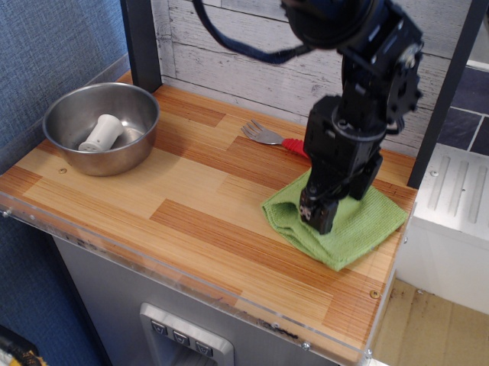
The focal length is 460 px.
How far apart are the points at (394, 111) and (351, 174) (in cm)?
6.8
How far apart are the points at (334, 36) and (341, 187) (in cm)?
18.4
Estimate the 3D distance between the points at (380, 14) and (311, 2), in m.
0.06
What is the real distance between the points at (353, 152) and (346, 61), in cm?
6.7
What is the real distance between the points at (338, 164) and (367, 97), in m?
0.07
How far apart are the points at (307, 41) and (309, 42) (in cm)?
0.1
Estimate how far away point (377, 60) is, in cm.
26.5
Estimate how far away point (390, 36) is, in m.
0.26
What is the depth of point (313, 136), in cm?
36.5
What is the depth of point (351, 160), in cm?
35.0
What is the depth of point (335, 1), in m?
0.21
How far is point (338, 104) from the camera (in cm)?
35.3
